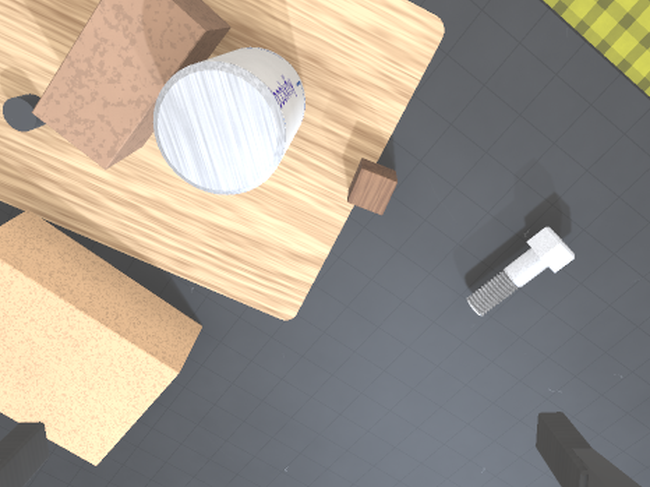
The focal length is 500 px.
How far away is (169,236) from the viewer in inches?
16.74

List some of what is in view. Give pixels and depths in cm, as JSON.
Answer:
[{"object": "block", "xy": [371, 186], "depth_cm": 36.3}, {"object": "can", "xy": [229, 119], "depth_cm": 26.7}, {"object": "box", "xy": [127, 62], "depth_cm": 30.4}, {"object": "cap", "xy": [21, 112], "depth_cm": 36.9}, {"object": "bolt", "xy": [523, 270], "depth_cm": 38.9}]

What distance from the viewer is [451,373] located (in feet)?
1.531

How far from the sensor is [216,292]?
1.464 ft

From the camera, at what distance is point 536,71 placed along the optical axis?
348mm

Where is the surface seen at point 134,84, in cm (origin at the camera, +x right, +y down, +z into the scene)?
(-11.8, -9.9, 30.9)

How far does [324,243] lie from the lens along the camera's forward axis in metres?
0.418

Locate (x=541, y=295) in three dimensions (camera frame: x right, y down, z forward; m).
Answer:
(0.186, 0.044, 0.424)

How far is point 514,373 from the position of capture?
18.17 inches

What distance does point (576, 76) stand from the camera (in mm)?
347

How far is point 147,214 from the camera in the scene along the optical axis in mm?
418

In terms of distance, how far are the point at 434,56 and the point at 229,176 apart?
17.5 cm
